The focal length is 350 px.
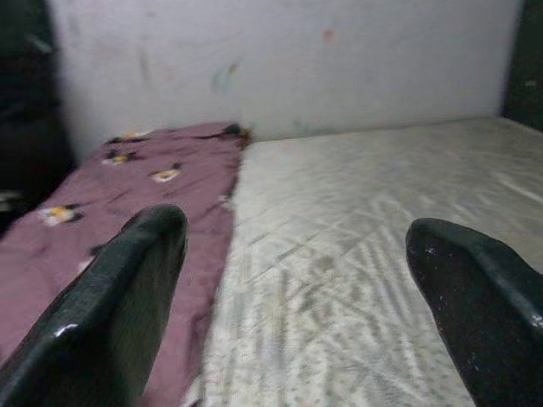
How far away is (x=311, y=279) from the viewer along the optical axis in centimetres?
67.3

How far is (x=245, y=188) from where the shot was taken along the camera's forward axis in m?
1.06

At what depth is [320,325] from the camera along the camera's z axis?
0.57 m

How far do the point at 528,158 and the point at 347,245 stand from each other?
0.70 metres

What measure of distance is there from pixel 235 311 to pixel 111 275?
583mm

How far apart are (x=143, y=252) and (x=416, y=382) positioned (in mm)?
508

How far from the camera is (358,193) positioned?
3.124ft

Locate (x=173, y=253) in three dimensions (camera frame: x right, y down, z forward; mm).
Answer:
(-26, 13, 94)

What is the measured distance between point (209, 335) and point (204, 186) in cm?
54.0

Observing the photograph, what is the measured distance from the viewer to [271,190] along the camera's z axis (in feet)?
3.37

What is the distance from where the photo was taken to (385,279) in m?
0.65

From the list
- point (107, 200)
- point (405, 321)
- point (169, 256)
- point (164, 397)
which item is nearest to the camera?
point (169, 256)

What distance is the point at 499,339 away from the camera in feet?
0.21

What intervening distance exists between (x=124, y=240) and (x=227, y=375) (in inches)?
19.58

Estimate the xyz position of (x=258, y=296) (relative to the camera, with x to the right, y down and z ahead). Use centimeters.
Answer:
(-2.3, 17.1, 64.7)

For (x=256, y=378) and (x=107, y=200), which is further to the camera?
(x=107, y=200)

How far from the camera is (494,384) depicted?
0.07 meters

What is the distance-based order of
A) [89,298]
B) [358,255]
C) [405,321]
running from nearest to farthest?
[89,298]
[405,321]
[358,255]

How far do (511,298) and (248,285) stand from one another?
2.090 feet

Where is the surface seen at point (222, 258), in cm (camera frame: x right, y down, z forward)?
(-10.3, 11.7, 74.9)

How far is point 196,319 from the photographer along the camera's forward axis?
57.2 cm

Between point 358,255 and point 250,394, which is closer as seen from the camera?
point 250,394

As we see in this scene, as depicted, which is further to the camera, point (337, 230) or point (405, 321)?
point (337, 230)
